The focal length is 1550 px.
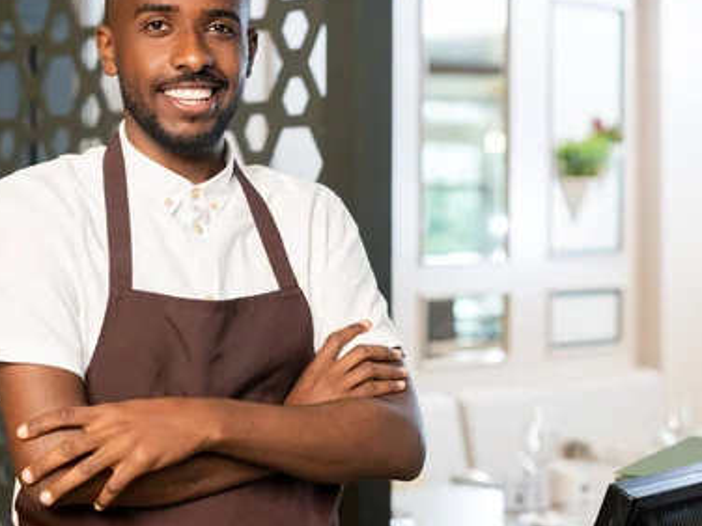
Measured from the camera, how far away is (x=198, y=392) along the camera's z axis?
6.33 ft

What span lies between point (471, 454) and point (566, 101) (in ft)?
6.19

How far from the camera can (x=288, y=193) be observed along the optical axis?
6.80ft

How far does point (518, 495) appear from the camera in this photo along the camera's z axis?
4667mm

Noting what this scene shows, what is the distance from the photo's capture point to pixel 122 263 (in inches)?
75.4

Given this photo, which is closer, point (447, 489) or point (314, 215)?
point (314, 215)

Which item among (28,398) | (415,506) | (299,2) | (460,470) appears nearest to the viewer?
(28,398)

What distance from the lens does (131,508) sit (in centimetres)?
189

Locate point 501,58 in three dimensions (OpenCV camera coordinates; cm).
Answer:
(67, -91, 692)

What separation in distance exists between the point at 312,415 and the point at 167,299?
230mm

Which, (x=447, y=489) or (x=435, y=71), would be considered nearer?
(x=447, y=489)

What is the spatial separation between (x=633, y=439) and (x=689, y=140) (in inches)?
63.8

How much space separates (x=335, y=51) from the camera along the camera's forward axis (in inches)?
117

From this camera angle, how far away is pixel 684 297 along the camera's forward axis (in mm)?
7855

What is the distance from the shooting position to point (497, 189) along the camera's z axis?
6.99m

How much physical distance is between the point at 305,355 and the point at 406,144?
4.45 meters

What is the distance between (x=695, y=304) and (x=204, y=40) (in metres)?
6.35

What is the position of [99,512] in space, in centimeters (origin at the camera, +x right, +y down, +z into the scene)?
(-31, 30, 190)

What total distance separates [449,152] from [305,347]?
15.7 feet

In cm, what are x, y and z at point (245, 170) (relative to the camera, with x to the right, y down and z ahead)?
(-14, -12, 210)

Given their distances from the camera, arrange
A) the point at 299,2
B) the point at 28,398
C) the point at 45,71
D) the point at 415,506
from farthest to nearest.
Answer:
the point at 415,506
the point at 45,71
the point at 299,2
the point at 28,398

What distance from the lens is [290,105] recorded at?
6.05m
